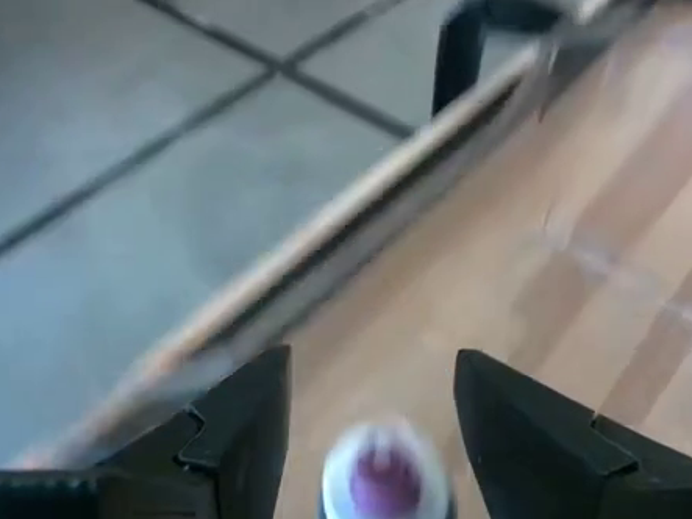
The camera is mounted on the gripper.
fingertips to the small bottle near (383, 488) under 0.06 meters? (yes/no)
yes
